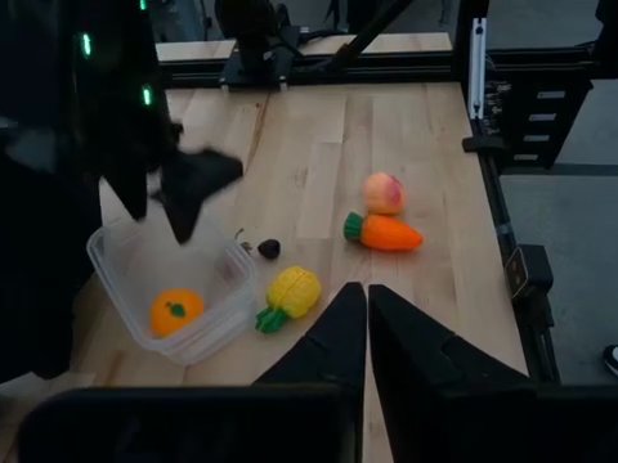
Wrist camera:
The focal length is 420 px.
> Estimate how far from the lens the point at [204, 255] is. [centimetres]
approximately 51.8 cm
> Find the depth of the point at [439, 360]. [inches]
approximately 2.6 in
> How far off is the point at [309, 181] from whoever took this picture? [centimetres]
approximately 59.4 cm
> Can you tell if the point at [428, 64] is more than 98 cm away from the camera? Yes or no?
no
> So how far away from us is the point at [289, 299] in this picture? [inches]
approximately 17.0 in
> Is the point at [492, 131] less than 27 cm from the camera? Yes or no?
no
